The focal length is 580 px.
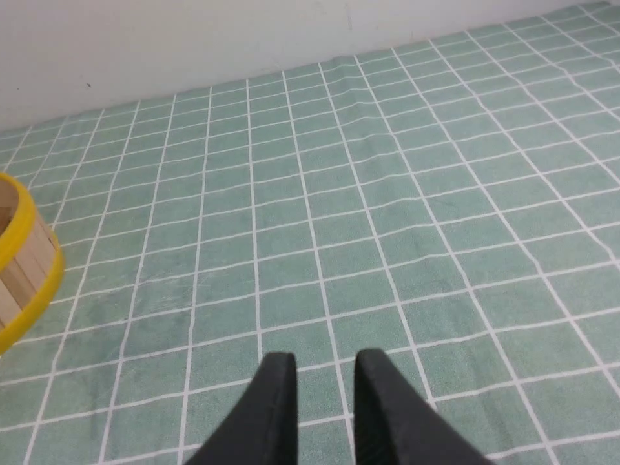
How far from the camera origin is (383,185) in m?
0.515

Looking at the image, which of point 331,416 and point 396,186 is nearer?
point 331,416

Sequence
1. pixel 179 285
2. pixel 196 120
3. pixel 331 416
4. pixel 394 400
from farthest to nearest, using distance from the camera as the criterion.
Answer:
pixel 196 120 → pixel 179 285 → pixel 331 416 → pixel 394 400

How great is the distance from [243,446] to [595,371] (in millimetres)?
300

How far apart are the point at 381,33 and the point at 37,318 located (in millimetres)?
548

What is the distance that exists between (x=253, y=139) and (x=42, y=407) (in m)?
0.354

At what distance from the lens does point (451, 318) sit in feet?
1.231

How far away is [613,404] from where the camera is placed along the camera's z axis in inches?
12.09

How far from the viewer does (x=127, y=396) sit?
14.61 inches

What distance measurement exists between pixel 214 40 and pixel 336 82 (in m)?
0.172

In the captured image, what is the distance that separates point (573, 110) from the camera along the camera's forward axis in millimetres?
561

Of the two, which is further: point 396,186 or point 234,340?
point 396,186

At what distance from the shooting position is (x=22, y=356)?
0.419 metres

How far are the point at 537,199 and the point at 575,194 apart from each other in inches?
1.09

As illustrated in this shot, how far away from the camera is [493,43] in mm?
725

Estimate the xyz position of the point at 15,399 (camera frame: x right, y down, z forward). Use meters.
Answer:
(-0.196, 0.111, 0.386)

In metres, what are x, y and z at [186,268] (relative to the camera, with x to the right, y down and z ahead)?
(-0.099, 0.029, 0.469)

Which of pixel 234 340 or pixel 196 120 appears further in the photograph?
pixel 196 120

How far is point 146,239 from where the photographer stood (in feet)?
1.686

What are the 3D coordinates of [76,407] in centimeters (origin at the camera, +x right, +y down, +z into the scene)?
(-14.9, 11.2, 37.0)

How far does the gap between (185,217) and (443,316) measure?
260mm

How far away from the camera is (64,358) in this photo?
0.410m

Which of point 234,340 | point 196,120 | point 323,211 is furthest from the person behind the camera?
point 196,120
